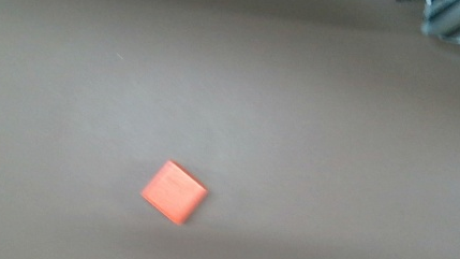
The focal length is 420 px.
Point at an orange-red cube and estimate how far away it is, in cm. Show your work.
Position in the image: (175, 191)
Endpoints: (159, 211), (189, 174)
Span in the image = √((189 - 159)² + (211 - 174)²) = 48 px
Physical span ≈ 5.0 cm
Distance = focal length × physical span / span in the image = 420 × 5.0 / 48 = 43.8 cm
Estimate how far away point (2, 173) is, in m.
0.48
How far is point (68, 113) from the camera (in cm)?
48.5
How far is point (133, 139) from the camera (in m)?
0.49
